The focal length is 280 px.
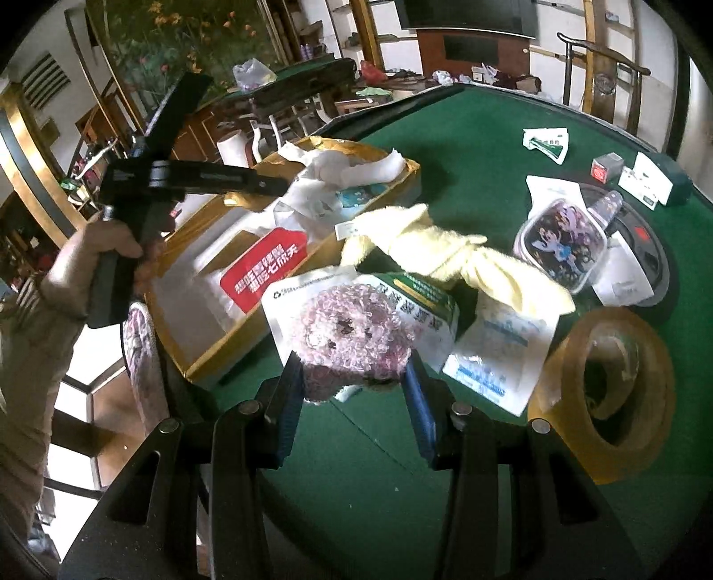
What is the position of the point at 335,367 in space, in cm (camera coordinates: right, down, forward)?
(-0.7, 3.0, 10.5)

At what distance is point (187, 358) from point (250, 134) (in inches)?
98.56

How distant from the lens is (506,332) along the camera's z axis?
6.27 inches

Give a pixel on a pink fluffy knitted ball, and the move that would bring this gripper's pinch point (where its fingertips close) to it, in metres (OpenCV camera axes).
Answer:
(352, 335), offset (-0.001, -0.019, -0.019)

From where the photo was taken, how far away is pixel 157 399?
0.19 meters

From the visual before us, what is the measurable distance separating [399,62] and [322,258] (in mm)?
3053

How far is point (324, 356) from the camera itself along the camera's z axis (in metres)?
0.11

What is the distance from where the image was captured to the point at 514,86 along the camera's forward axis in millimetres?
1419

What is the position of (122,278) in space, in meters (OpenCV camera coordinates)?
(-0.180, -0.011, 0.159)

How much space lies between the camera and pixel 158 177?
13.8 centimetres

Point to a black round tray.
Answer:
[660,254]

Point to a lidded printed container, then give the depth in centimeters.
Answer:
[562,241], 17.2 centimeters

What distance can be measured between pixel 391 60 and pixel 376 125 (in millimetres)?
2758

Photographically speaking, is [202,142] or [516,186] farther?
[202,142]

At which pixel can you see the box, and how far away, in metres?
[308, 263], 0.206 metres

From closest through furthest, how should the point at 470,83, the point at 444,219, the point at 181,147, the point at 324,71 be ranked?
the point at 444,219
the point at 470,83
the point at 324,71
the point at 181,147

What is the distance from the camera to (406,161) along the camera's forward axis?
0.26 metres

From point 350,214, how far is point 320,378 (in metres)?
0.18

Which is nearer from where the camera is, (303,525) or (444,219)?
(303,525)

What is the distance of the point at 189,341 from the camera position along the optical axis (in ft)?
0.72

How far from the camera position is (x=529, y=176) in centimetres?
25.3

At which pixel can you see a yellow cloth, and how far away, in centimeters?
(446, 254), 18.0 centimeters
